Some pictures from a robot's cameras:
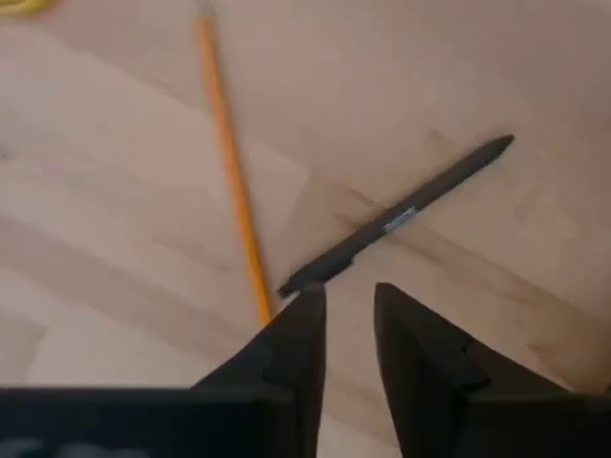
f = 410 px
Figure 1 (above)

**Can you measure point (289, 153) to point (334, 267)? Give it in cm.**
The segment joining point (289, 153) and point (334, 267) has a length of 6.3 centimeters.

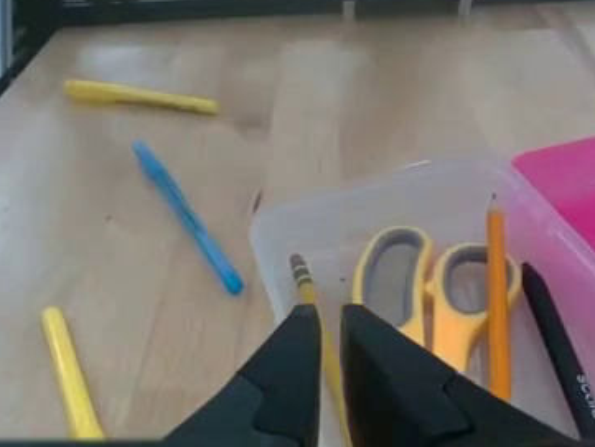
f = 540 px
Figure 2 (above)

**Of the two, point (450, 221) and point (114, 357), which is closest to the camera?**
Weighing point (450, 221) against point (114, 357) for camera distance, the nearer is point (114, 357).

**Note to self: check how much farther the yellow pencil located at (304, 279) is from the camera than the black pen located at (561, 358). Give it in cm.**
The depth of the yellow pencil located at (304, 279) minus the depth of the black pen located at (561, 358) comes out to 4.4 centimeters.

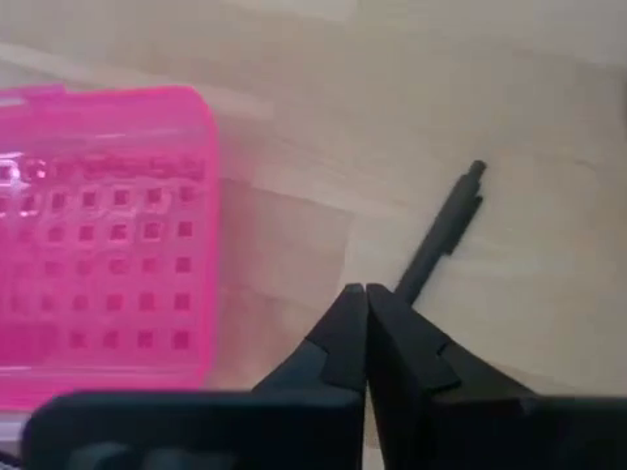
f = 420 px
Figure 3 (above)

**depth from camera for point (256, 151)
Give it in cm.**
The image puts point (256, 151) at a depth of 20.8 centimeters.

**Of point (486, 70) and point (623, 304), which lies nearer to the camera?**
Out of point (486, 70) and point (623, 304), closest to the camera is point (623, 304).

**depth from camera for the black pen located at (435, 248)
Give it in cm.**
From the lens, the black pen located at (435, 248) is about 18.3 centimeters away.

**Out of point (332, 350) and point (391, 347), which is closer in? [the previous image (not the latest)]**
Of point (332, 350) and point (391, 347), the lower depth value goes to point (391, 347).

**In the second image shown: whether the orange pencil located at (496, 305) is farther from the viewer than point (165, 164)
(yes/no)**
no

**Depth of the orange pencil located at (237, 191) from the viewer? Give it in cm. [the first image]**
The estimated depth of the orange pencil located at (237, 191) from the camera is 20.9 centimeters.

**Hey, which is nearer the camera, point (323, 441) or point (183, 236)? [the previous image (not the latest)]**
When point (323, 441) and point (183, 236) are compared by distance to the camera, the closer is point (323, 441).

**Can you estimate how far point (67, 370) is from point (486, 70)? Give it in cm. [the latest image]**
A string stretched from point (486, 70) to point (67, 370) would measure 24.1 centimeters.

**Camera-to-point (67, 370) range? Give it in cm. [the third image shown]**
The distance from the camera to point (67, 370) comes out to 20.1 centimeters.

